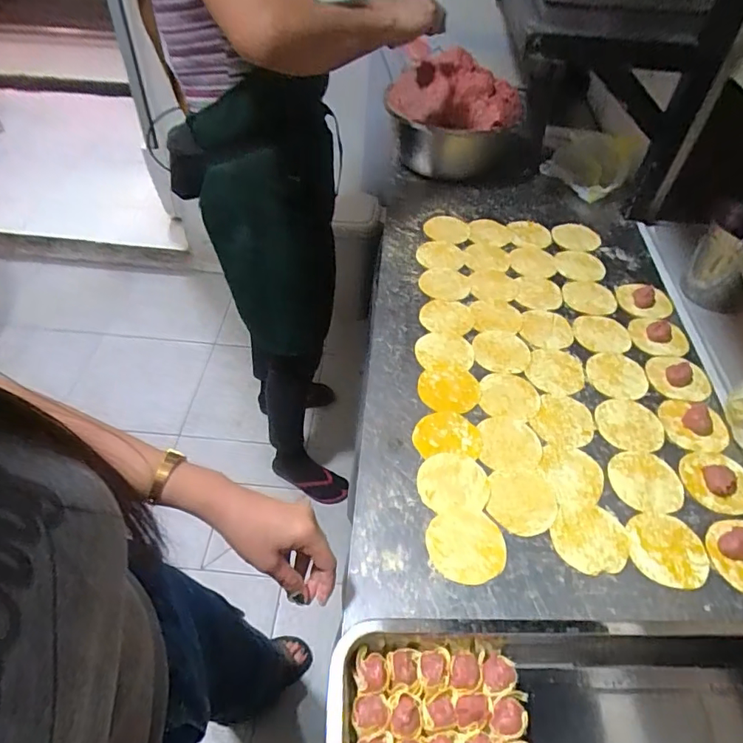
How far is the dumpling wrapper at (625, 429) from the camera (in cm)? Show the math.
Opposite edges: (595, 425), (662, 425)
Real span: about 8.7 cm
Span in the image = 662 - 595 = 67 px
Focal length: about 510 px
Distance from the camera = focal length * real span / span in the image = 510 * 8.7 / 67 = 66.2 cm
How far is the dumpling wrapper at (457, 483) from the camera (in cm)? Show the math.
Opposite edges: (416, 482), (488, 482)
Real span: about 8.5 cm
Span in the image = 488 - 416 = 72 px
Distance from the camera = focal length * real span / span in the image = 510 * 8.5 / 72 = 60.2 cm
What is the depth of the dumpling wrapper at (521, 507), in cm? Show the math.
Opposite edges: (486, 506), (557, 506)
Real span: about 8.3 cm
Span in the image = 557 - 486 = 71 px
Distance from the camera = focal length * real span / span in the image = 510 * 8.3 / 71 = 59.6 cm
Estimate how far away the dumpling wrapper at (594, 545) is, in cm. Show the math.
Opposite edges: (551, 541), (628, 541)
Real span: about 8.6 cm
Span in the image = 628 - 551 = 77 px
Distance from the camera = focal length * real span / span in the image = 510 * 8.6 / 77 = 57.0 cm
